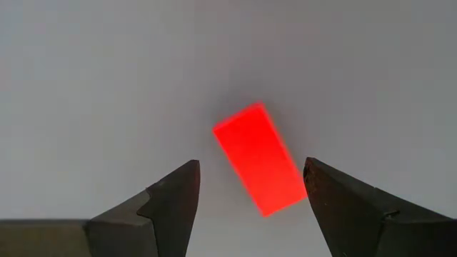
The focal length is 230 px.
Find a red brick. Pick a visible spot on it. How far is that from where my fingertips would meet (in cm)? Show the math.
Where the fingertips would meet: at (251, 171), depth ≈ 11.0 cm
Red brick: at (258, 157), depth ≈ 13.0 cm
Forward = object depth - fingertip depth = 13.0 - 11.0 = 2.0 cm
Right of the fingertips ≈ 0.6 cm
Down from the fingertips ≈ -0.4 cm
Total distance = √(forward² + right² + down²) = √(2.0² + 0.6² + (-0.4)²) = 2.1 cm
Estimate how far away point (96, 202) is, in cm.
15.8
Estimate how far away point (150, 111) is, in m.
0.143
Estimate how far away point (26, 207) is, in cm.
15.9
